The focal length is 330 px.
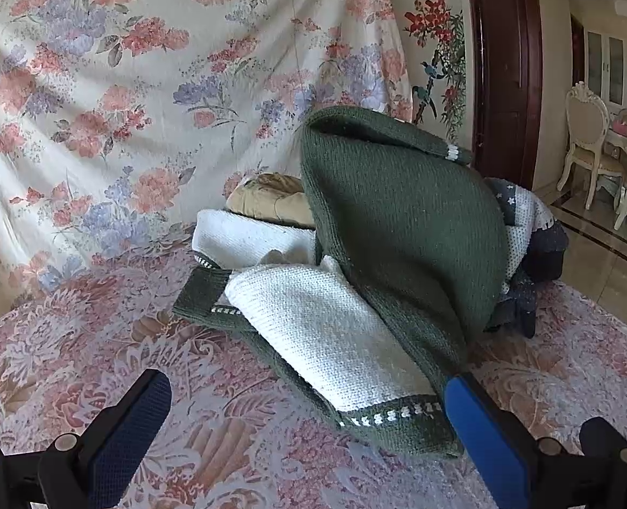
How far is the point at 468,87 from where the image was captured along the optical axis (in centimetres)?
122.9

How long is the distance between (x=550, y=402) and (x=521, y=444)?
0.221m

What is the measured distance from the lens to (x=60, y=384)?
0.889 feet

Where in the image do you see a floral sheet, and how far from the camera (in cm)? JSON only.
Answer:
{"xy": [150, 66], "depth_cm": 58.1}

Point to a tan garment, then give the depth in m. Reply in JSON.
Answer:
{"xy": [269, 196], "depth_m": 0.392}

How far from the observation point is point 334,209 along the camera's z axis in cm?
24.5

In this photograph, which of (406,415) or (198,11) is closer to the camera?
(406,415)

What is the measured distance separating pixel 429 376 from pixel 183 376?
22.1 centimetres

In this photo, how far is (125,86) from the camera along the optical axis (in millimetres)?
570

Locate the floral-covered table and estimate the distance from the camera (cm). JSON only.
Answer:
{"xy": [216, 497], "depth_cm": 18.2}

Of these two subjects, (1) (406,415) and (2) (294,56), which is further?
(2) (294,56)

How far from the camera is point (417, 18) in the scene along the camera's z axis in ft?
3.084

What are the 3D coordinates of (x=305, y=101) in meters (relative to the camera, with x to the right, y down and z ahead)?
(-0.018, -0.400, 0.807)

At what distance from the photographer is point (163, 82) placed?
0.615 m

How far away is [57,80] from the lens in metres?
0.470

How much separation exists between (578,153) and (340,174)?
306.1cm

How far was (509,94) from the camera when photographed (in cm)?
156.3

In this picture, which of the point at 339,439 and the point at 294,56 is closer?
the point at 339,439

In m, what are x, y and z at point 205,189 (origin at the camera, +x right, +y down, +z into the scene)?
(-0.262, -0.161, 0.775)

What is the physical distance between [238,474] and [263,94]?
2.599 ft
